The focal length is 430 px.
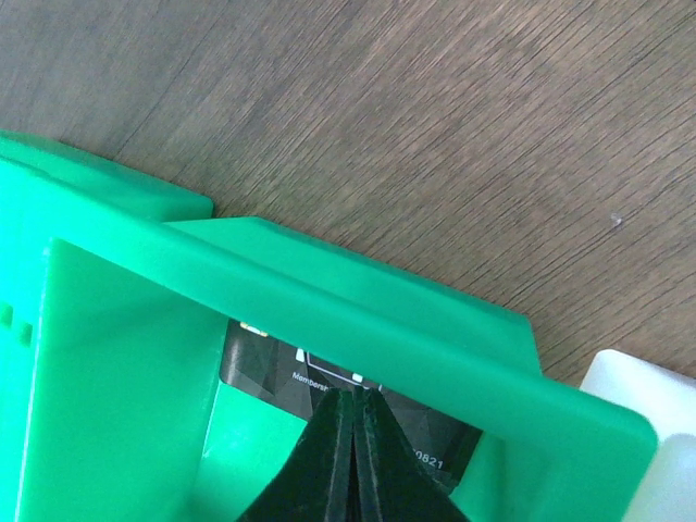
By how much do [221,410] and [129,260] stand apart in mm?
114

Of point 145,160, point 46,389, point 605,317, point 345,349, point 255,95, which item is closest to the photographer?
point 345,349

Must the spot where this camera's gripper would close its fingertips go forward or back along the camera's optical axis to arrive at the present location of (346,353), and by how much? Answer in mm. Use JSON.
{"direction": "back", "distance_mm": 27}

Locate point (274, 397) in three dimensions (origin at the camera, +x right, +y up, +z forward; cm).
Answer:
(-2.5, -4.8, 14.9)

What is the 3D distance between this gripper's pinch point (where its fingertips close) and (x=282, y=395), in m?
0.058

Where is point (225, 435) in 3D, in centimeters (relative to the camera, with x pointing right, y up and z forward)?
(-5.0, -7.3, 17.7)

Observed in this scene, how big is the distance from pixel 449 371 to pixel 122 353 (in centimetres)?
9.3

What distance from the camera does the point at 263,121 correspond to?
15.5 centimetres

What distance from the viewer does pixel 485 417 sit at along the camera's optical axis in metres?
0.062

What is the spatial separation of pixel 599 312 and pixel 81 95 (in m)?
0.220

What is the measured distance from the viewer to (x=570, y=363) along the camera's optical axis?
0.130 meters

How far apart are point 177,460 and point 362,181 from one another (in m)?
0.129

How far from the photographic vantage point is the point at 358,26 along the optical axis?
0.139m

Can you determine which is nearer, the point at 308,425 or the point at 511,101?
the point at 308,425

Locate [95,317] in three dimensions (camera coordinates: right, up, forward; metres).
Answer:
(-0.061, -0.014, 0.102)

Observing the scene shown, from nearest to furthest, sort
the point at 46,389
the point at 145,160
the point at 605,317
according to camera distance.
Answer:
the point at 46,389 < the point at 605,317 < the point at 145,160

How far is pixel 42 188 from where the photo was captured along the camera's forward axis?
0.282ft

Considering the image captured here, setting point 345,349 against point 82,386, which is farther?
point 82,386

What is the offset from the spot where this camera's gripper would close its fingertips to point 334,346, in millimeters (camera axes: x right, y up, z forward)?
(-3, 21, -27)

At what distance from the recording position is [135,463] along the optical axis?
14.0 cm

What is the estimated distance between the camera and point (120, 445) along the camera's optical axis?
12.9 centimetres

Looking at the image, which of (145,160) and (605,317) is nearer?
(605,317)

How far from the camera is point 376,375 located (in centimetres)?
6.7

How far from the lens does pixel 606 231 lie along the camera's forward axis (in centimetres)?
12.2

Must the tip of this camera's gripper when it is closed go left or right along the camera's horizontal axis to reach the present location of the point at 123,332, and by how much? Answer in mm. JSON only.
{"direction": "left", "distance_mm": 61}

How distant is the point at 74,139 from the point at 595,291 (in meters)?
0.217
